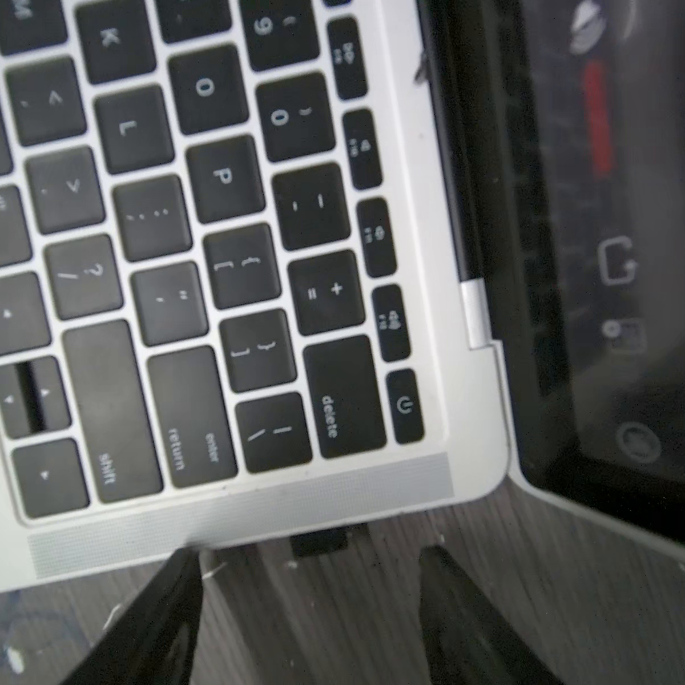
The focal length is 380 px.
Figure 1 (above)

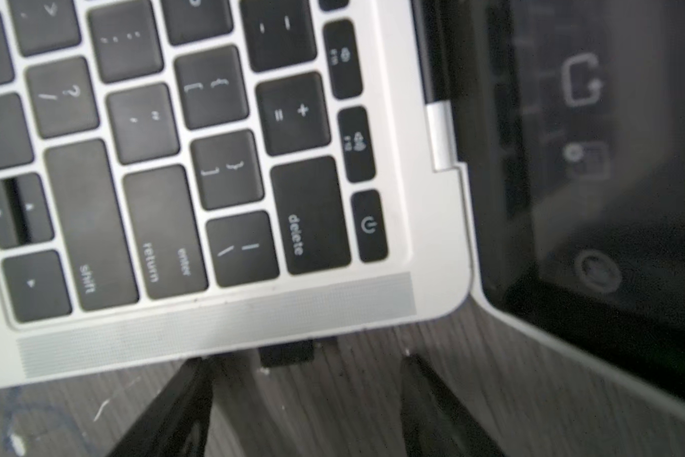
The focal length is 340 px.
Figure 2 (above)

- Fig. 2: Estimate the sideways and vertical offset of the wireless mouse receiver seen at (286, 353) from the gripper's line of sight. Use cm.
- 0.7 cm to the left, 0.8 cm up
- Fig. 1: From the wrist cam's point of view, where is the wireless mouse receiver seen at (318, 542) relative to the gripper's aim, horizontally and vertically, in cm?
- 0.0 cm to the left, 0.2 cm up
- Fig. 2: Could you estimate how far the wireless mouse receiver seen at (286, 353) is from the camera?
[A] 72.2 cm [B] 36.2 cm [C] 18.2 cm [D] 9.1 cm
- D
